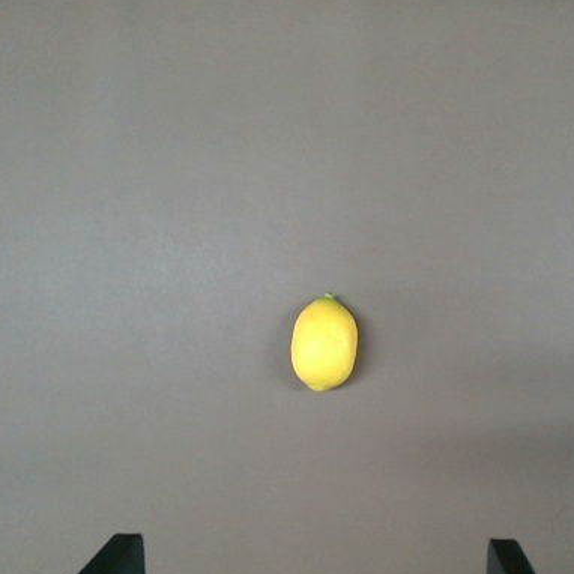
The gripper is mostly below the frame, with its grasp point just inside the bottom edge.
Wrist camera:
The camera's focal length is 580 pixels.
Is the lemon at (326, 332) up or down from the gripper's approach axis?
up
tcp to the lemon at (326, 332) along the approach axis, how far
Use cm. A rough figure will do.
roughly 38 cm
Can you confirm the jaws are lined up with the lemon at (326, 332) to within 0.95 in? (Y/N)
N
